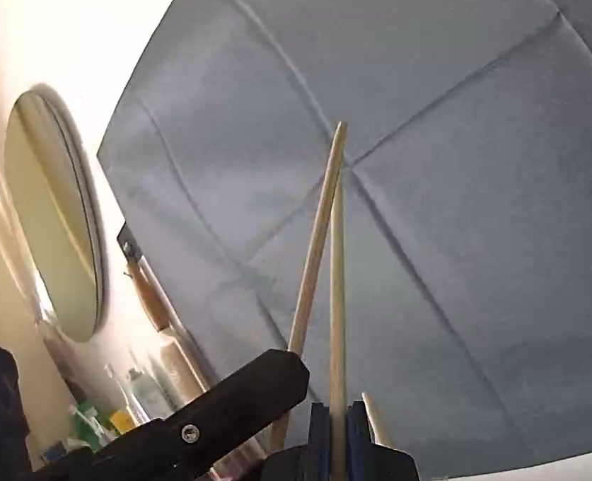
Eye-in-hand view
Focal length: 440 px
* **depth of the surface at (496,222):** 29 cm
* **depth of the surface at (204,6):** 42 cm
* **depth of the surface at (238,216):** 46 cm
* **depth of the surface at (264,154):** 42 cm
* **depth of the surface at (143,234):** 62 cm
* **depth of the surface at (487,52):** 26 cm
